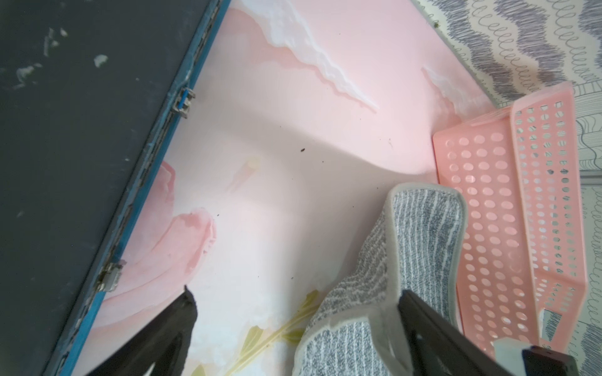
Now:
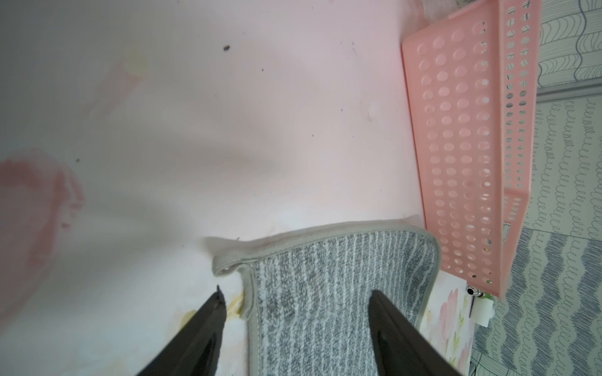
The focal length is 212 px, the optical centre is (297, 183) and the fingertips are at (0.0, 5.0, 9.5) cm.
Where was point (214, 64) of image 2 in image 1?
[295, 160]
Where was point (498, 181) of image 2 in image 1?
[527, 265]
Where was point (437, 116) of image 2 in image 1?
[465, 198]
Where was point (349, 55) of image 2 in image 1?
[386, 147]
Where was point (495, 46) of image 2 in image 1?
[511, 152]
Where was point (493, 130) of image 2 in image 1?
[518, 218]
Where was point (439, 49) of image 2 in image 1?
[464, 146]
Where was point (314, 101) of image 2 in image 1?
[357, 181]
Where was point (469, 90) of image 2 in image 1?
[493, 182]
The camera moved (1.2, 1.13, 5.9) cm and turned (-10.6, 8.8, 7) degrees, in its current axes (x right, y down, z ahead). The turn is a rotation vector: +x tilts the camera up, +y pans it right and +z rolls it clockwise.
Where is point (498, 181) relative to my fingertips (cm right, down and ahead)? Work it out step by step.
Match in image 1: (527, 265)
Lens distortion: small
Corrected for the turn = (527, 265) rotated by (10.6, -8.8, -7) degrees = (464, 193)
Disparity in x = 464 - 498 = -34 px
Pixels from centre = 464 - 297 = 167 px
Depth = (focal length * move right - pixels from centre * move ahead) / disparity = (212 * 1.2 - 167 * 5.9) / (-34) = (254.4 - 985.3) / (-34) = -730.9 / (-34) = 21.5 cm
Right of the camera = (x - centre x) * depth / focal length = (498 - 297) * 21.5 / 212 = 20.4 cm
Down from the camera = (y - centre y) * depth / focal length = (181 - 183) * 21.5 / 212 = -0.2 cm
Offset = (right, down, depth) - fingertips = (20.4, -0.2, 21.5) - (0.0, 5.0, 9.5) = (20.4, -5.2, 12.0) cm
Between the fingers? no
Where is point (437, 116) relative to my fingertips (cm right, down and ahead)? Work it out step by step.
Match in image 1: (465, 198)
Lens distortion: small, but non-square pixels can throw off triangulation
Depth: about 23.1 cm
Right of the camera: about 15.3 cm
Down from the camera: about -6.8 cm
Offset = (right, down, depth) - fingertips = (15.3, -6.8, 23.1) - (0.0, 5.0, 9.5) = (15.3, -11.8, 13.6) cm
Between the fingers? no
